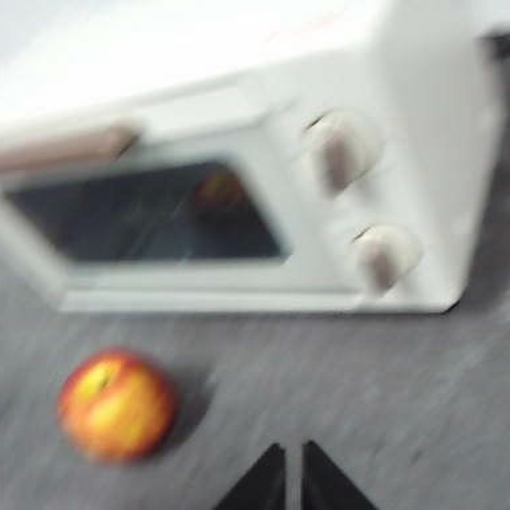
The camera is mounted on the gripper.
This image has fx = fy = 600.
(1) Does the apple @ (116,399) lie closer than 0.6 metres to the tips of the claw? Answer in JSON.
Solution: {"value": true}
